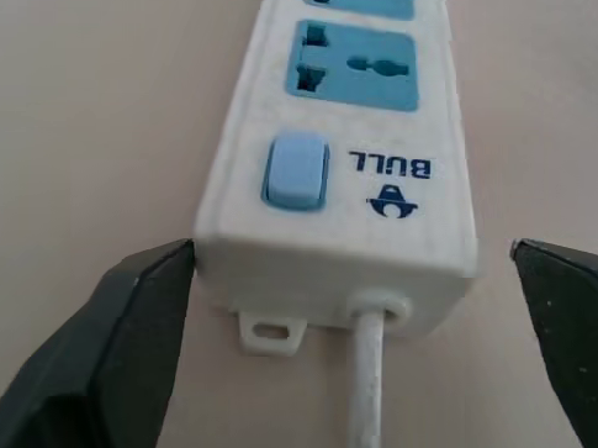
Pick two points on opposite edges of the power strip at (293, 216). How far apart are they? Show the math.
Real size ≈ 5.7 cm
Edges: (194, 227), (470, 197)
Size in pixels = √((470 − 194)² + (227 − 197)²) = 278 px
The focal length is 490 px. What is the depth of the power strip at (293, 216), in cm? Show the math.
Depth = focal length × real size ÷ size in pixels = 490 × 5.7 ÷ 278 = 10.0 cm
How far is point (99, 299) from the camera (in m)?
0.072
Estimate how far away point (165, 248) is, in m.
0.096
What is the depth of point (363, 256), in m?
0.092
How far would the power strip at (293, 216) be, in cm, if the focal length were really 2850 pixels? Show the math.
Depth = focal length × real size ÷ size in pixels = 2850 × 5.7 ÷ 278 = 58.4 cm
